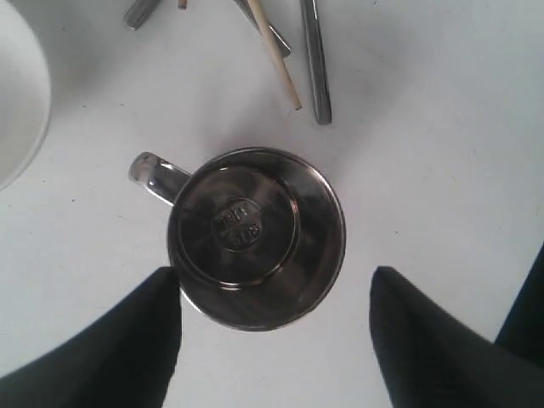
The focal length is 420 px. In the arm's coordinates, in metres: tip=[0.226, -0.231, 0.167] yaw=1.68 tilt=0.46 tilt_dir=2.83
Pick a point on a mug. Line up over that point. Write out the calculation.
Mug: pixel (257, 224)
Going straight down, the gripper lands at: (228, 250)
Gap right in the image: about 0.018 m
Gap up in the image: about 0.016 m
Image right, in the arm's axes = (cos(yaw), sin(yaw)) = (cos(1.68), sin(1.68)) = (-0.109, 0.994)
Image up, in the arm's axes = (-sin(yaw), cos(yaw)) = (-0.994, -0.109)
Move = gap right * image right + gap up * image up = 0.018 * (-0.109, 0.994) + 0.016 * (-0.994, -0.109) = (-0.018, 0.016) m
Goal = tip + move = (0.226, -0.231) + (-0.018, 0.016) = (0.208, -0.215) m
Length of the move = sqrt((-0.018)^2 + 0.016^2) = 0.024 m
Lined up to begin with (within 0.02 m)? 0.024 >= 0.02, so no
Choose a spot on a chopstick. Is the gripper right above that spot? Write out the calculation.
Chopstick: pixel (284, 76)
Going straight down, the gripper lands at: (228, 250)
Gap right in the image: about 0.036 m
Gap up in the image: about 0.113 m
Image right, in the arm's axes = (cos(yaw), sin(yaw)) = (cos(1.68), sin(1.68)) = (-0.109, 0.994)
Image up, in the arm's axes = (-sin(yaw), cos(yaw)) = (-0.994, -0.109)
Move = gap right * image right + gap up * image up = 0.036 * (-0.109, 0.994) + 0.113 * (-0.994, -0.109) = (-0.116, 0.023) m
Goal = tip + move = (0.226, -0.231) + (-0.116, 0.023) = (0.110, -0.208) m
Length of the move = sqrt((-0.116)^2 + 0.023^2) = 0.118 m
Lined up (within 0.02 m)? 0.118 >= 0.02, so no
